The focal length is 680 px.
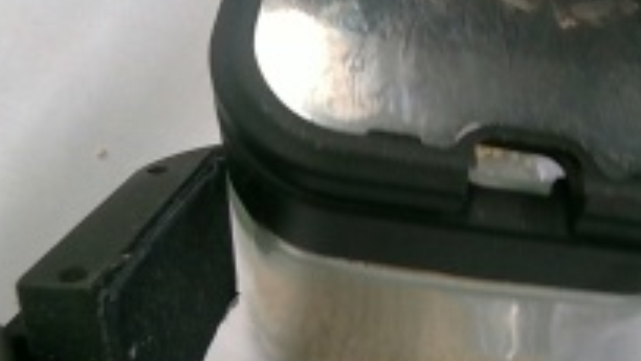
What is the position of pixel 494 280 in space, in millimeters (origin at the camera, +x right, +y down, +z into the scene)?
(24, 14, 92)

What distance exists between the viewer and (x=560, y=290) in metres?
0.09

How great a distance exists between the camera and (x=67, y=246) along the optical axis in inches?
3.06

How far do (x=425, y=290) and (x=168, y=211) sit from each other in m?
0.04

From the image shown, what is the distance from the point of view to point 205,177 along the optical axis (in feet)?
0.30

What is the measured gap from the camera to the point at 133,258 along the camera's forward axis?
7.5 centimetres

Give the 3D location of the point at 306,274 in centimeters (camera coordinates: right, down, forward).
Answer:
(-0.2, 1.3, 9.3)

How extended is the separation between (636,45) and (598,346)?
0.09 m

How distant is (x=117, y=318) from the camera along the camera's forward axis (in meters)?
0.07

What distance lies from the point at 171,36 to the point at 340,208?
0.412 ft

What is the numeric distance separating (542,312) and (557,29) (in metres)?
0.04

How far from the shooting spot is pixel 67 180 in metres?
0.17

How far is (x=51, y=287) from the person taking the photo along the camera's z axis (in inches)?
2.75

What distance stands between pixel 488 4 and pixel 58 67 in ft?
0.43

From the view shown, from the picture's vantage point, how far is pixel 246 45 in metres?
0.08

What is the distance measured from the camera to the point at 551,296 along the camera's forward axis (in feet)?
0.31

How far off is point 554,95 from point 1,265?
128 millimetres

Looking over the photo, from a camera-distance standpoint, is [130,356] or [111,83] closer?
[130,356]

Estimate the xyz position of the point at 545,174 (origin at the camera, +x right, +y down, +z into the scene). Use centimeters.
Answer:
(2.8, -0.1, 8.3)

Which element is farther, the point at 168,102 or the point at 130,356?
the point at 168,102

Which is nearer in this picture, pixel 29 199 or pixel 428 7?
pixel 428 7
